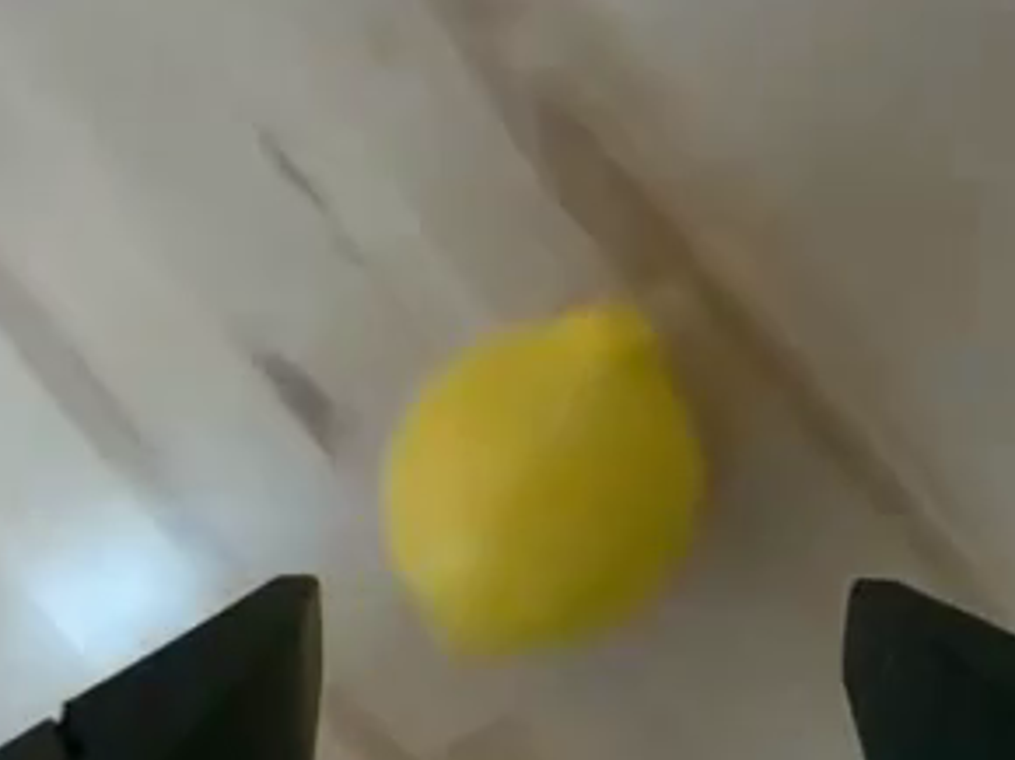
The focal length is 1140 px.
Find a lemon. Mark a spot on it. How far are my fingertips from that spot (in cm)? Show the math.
Where the fingertips would meet: at (591, 626), depth ≈ 11.0 cm
Lemon: at (547, 474), depth ≈ 15.4 cm
Forward = object depth - fingertip depth = 15.4 - 11.0 = 4.4 cm
Right of the fingertips ≈ -0.2 cm
Down from the fingertips ≈ -1.3 cm
Straight-line distance = sqrt(forward^2 + right^2 + down^2) = sqrt(4.4^2 + (-0.2)^2 + (-1.3)^2) = 4.6 cm
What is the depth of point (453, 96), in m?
0.17
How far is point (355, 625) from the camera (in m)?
0.22
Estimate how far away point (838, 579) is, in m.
0.18
